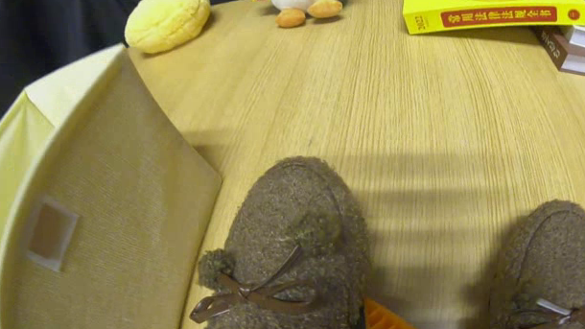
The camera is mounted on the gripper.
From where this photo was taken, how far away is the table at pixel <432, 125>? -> roughly 0.286 meters
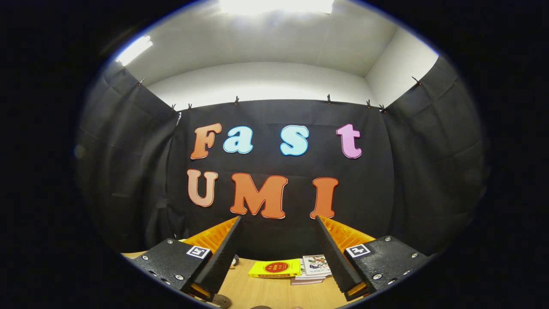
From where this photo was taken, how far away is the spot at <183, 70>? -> roughly 1.787 meters
